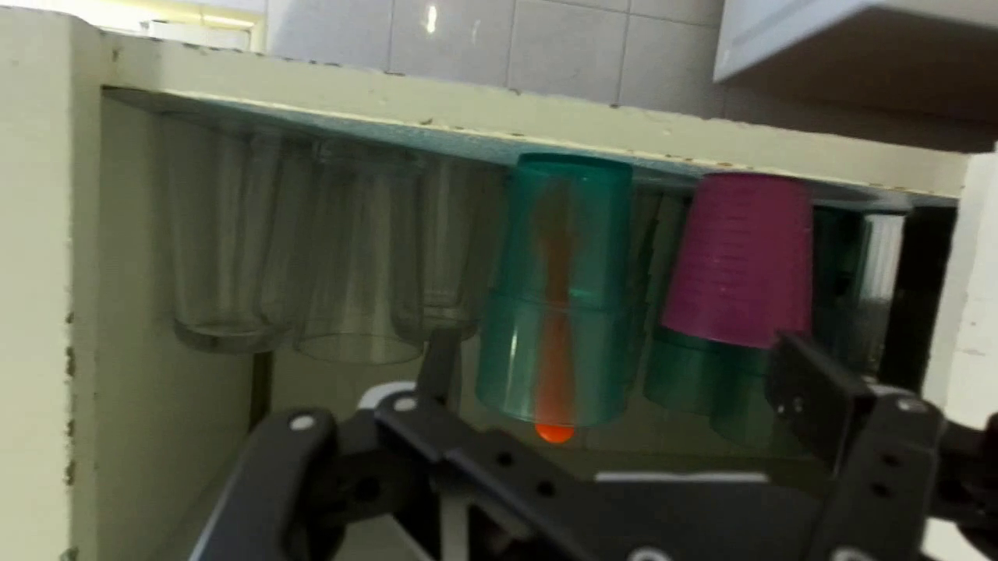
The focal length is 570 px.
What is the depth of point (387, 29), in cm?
51.0
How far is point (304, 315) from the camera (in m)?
0.396
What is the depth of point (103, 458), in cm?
26.6
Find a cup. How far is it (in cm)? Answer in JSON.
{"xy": [362, 322], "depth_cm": 41.1}
